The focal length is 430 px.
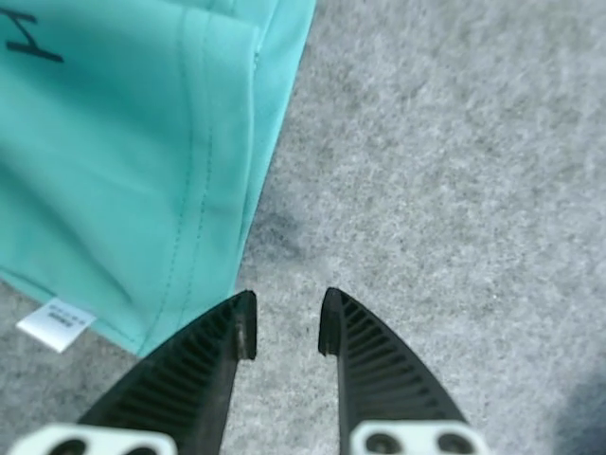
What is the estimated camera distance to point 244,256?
0.142 meters

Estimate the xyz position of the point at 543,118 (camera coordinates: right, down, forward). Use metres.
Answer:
(0.080, -0.037, 0.146)

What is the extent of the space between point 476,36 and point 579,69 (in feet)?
0.125

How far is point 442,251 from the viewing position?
149mm

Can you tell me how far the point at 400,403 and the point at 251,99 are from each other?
0.294 feet

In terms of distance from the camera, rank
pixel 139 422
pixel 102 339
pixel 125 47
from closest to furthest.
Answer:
pixel 139 422, pixel 125 47, pixel 102 339

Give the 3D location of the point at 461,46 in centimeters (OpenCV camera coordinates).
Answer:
(5.0, -5.9, 14.0)

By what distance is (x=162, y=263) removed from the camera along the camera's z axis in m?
0.135

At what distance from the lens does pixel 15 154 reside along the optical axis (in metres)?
0.123

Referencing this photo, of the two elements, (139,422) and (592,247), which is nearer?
(139,422)

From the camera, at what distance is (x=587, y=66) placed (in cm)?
14.5

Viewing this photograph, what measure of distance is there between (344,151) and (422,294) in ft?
0.187

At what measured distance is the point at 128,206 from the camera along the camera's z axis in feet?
0.428

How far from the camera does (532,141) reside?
147 mm

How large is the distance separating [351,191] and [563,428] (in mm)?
122

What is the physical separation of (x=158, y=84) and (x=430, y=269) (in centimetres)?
10.4

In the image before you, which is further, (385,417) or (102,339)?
(102,339)

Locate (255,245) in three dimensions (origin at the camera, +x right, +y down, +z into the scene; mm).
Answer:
(-18, 6, 141)

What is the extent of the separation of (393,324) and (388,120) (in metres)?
0.070

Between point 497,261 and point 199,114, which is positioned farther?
point 497,261

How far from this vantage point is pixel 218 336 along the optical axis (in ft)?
0.347

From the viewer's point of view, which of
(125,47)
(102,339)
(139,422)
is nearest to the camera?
(139,422)

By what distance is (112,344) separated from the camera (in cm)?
14.0
